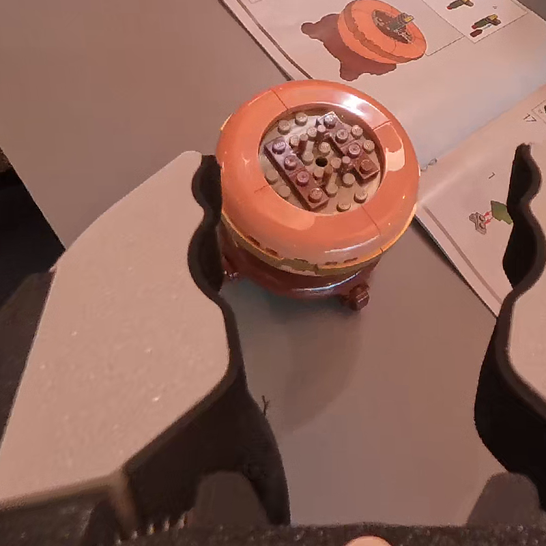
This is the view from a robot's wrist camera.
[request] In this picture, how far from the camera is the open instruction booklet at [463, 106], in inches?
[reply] 11.7 inches
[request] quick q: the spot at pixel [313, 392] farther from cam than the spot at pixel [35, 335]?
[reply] yes
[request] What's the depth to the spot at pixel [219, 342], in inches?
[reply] 3.2 inches
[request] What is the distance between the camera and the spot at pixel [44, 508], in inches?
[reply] 2.7 inches
